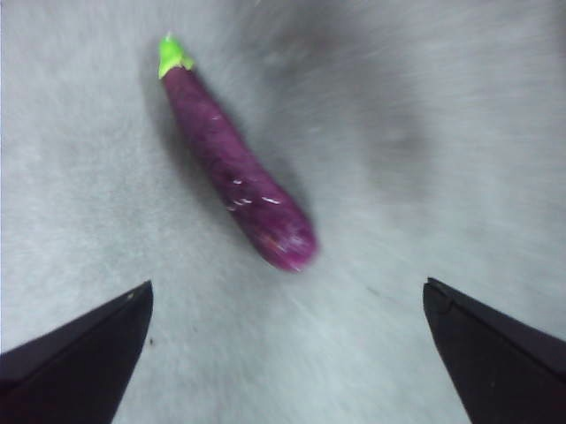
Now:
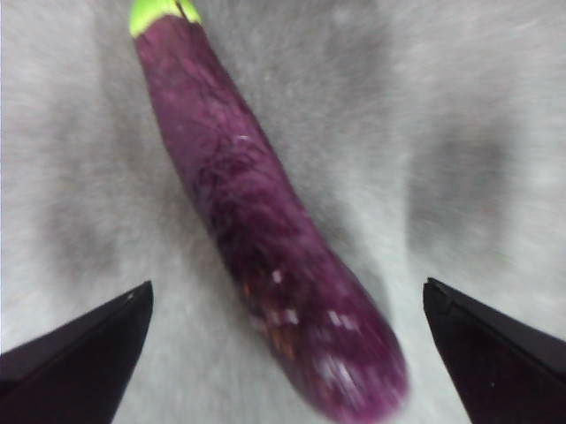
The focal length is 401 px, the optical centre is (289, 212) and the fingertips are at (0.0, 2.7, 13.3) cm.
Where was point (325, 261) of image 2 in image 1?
[262, 173]
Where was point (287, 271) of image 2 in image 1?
[242, 178]
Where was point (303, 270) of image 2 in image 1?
[250, 178]
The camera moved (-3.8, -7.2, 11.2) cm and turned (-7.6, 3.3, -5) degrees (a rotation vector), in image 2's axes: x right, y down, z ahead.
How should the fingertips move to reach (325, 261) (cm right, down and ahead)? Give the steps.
Match in image 1: (262, 173)
Lens distortion: small
Without the rotation = (262, 173) rotated by (7.6, -3.3, 5) degrees = (244, 115)
Disparity in y = 115 - 261 = -146 px
Pixels from centre = 115 - 212 = -97 px
Depth = (focal length · move down - pixels from centre · move ahead) / disparity = (401 · (-7.2) - (-97) · 11.2) / (-146) = (-2887.2 - (-1086.4)) / (-146) = -1800.8 / (-146) = 12.3 cm
Right of the camera = (x - centre x) · depth / focal length = (325 - 289) · 12.3 / 401 = 1.1 cm
Down from the camera = (y - centre y) · depth / focal length = (261 - 212) · 12.3 / 401 = 1.5 cm
Offset = (right, down, depth) - fingertips = (1.1, 1.5, 12.3) - (0.0, 2.7, 13.3) = (1.1, -1.2, -1.0) cm
If I closed now, would that point be between the fingertips? maybe
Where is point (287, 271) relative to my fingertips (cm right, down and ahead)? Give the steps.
Match in image 1: (242, 178)
Lens distortion: small
Without the rotation = (242, 178) rotated by (7.6, -3.3, 5) degrees = (223, 118)
Disparity in y = 118 - 271 = -153 px
Pixels from centre = 118 - 212 = -94 px
Depth = (focal length · move down - pixels from centre · move ahead) / disparity = (401 · (-7.2) - (-94) · 11.2) / (-153) = (-2887.2 - (-1052.8)) / (-153) = -1834.4 / (-153) = 12.0 cm
Right of the camera = (x - centre x) · depth / focal length = (287 - 289) · 12.0 / 401 = -0.1 cm
Down from the camera = (y - centre y) · depth / focal length = (271 - 212) · 12.0 / 401 = 1.8 cm
Offset = (right, down, depth) - fingertips = (-0.1, 1.8, 12.0) - (0.0, 2.7, 13.3) = (-0.1, -0.9, -1.3) cm
If I closed now, would that point be between the fingertips? maybe
